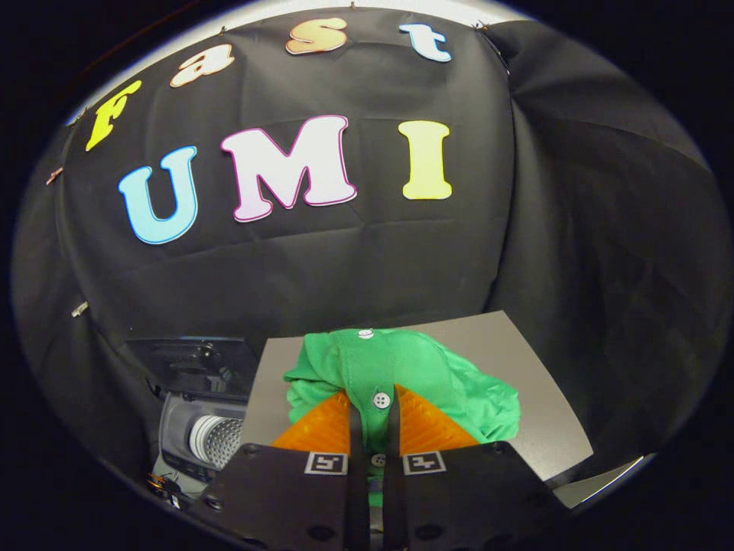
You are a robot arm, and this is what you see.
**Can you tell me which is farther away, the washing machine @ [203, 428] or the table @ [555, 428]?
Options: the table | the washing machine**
the washing machine

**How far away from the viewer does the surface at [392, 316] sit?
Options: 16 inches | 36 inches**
36 inches

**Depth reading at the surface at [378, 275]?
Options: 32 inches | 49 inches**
32 inches

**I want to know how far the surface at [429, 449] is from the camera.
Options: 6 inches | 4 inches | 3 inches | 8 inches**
3 inches

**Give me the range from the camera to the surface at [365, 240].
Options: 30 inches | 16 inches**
30 inches

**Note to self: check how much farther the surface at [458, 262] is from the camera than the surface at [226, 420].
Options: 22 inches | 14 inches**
14 inches

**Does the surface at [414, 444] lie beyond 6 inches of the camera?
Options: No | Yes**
No

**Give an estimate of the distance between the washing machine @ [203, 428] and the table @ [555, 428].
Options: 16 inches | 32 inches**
32 inches

